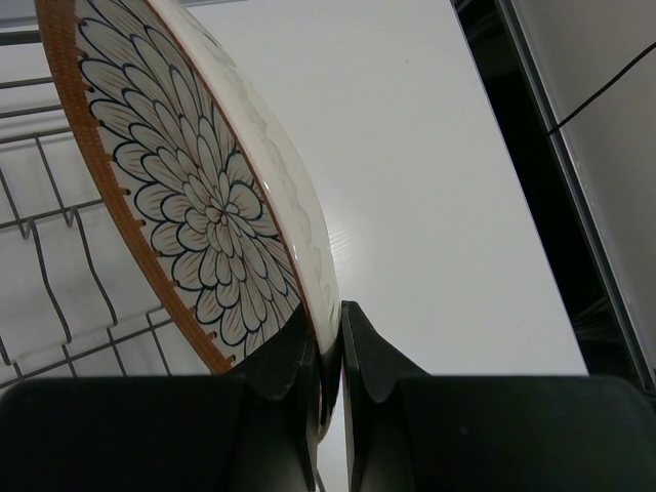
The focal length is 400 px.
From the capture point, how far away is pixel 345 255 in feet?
1.382

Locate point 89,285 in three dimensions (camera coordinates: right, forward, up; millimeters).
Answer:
(-201, 328, -28)

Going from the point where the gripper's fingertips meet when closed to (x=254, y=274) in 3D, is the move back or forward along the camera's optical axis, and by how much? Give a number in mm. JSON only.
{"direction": "forward", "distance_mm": 46}

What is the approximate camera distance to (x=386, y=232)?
1.457ft

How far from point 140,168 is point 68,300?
0.190 metres

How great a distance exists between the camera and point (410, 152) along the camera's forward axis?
46.9 cm

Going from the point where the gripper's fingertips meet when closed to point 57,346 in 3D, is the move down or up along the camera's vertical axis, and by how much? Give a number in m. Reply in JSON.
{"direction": "down", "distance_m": 0.054}

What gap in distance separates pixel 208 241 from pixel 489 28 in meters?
0.745

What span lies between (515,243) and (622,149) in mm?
287

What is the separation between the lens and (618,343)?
715 millimetres

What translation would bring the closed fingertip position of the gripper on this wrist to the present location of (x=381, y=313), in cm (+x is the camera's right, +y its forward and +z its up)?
(5.2, 28.1, -4.5)

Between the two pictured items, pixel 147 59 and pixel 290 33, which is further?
pixel 290 33

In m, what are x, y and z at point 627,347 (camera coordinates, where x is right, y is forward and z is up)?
(0.514, 0.702, -0.171)

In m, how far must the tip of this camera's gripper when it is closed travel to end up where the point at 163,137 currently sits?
0.105

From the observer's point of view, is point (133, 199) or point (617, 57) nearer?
point (133, 199)

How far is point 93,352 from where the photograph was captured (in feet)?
1.058

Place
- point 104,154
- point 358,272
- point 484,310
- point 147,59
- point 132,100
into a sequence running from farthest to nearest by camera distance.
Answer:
point 484,310
point 358,272
point 104,154
point 132,100
point 147,59

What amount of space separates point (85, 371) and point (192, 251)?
7.20 inches

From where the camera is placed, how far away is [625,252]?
67.6 centimetres

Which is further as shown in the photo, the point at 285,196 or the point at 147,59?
the point at 147,59

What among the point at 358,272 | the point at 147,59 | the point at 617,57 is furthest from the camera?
the point at 617,57

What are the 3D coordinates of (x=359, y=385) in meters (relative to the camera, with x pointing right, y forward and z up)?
(0.004, 0.075, -0.025)

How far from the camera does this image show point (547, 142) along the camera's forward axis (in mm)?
705

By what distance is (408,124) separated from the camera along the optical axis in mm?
473

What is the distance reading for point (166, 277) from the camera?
9.22 inches

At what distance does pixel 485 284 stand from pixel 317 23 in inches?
14.15

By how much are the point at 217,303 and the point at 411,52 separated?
40.9 cm
